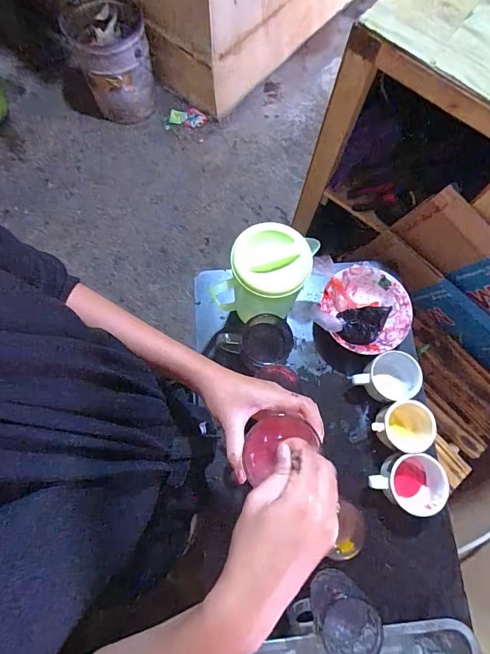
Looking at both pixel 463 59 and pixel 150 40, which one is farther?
pixel 150 40

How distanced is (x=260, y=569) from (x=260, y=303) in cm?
44.0

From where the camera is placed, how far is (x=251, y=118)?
157.0 cm

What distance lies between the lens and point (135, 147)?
1.540 meters

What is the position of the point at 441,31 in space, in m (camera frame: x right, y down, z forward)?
(0.256, -0.384, 0.467)

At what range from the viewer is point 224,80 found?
1.389 meters

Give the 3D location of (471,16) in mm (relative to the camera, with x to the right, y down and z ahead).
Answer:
(304, -416, 479)

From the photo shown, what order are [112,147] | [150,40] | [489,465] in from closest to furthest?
1. [489,465]
2. [150,40]
3. [112,147]

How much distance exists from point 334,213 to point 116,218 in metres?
0.970

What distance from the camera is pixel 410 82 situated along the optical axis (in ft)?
1.610

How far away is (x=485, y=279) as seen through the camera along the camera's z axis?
25.36 inches

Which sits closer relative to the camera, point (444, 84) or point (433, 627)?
point (444, 84)

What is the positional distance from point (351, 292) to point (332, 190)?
24.5 cm

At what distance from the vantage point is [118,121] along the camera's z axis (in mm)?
1553

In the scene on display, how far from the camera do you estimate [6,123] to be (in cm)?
149.4

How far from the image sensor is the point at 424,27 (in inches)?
18.43

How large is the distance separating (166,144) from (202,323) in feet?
4.067

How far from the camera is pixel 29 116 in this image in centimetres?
154.0

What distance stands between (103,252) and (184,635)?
139.3cm

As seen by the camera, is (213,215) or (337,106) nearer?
(337,106)

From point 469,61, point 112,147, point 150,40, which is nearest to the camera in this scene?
point 469,61

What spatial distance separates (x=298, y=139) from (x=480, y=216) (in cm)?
115.5

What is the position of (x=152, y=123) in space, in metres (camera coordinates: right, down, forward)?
(-0.384, -0.850, 1.557)
